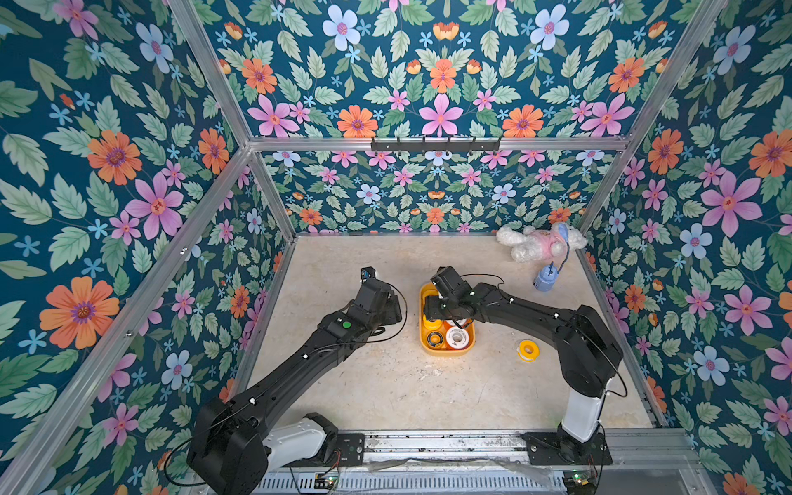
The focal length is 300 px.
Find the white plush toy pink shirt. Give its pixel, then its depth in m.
(529, 244), 1.057 m
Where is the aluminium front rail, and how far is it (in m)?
(384, 450), 0.766 m
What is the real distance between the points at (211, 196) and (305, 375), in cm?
58.3
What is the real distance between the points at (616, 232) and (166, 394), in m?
1.363
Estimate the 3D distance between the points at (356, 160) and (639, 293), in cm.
99.8
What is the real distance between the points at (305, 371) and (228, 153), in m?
0.740
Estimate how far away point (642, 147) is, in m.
0.922
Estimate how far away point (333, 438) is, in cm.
66.2
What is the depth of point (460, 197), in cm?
113.8
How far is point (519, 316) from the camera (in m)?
0.570
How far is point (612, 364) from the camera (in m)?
0.455
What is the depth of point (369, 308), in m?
0.614
